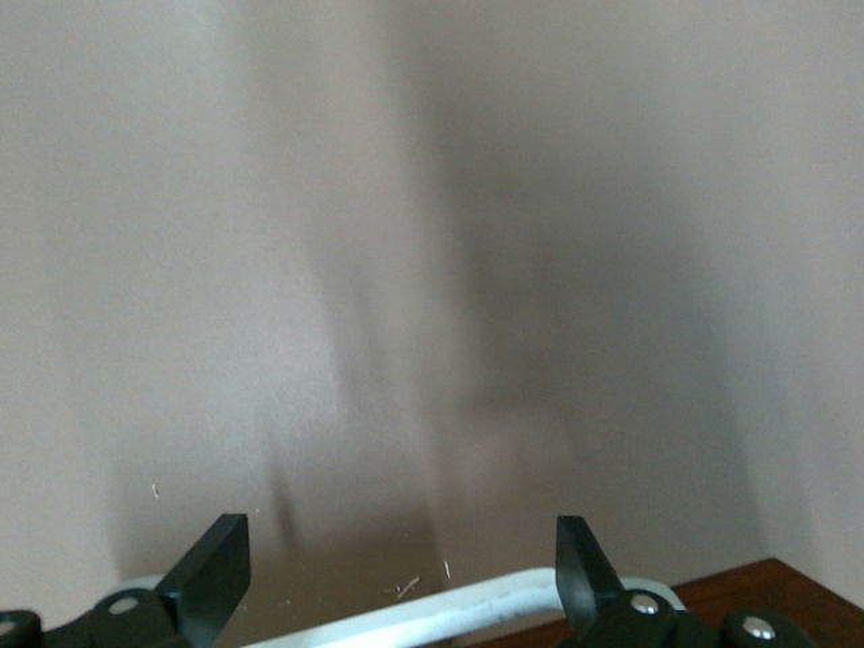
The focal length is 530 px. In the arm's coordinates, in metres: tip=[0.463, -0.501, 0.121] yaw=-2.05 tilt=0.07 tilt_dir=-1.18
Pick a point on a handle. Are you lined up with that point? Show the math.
Handle: pixel (446, 609)
Where the gripper would land: (408, 433)
Offset right in the image: about 0.013 m
Offset up in the image: about -0.023 m
Image right, in the arm's axes = (cos(yaw), sin(yaw)) = (cos(-2.05), sin(-2.05)) = (-0.461, -0.887)
Image up, in the arm's axes = (-sin(yaw), cos(yaw)) = (0.887, -0.461)
Move = offset right * image right + offset up * image up = 0.013 * (-0.461, -0.887) + (-0.023) * (0.887, -0.461) = (-0.026, -0.001) m
New position = tip + move = (0.463, -0.501) + (-0.026, -0.001) = (0.437, -0.502) m
Length of the move = sqrt((-0.026)^2 + (-0.001)^2) = 0.026 m
Lined up (within 0.02 m)? 0.026 >= 0.02, so no
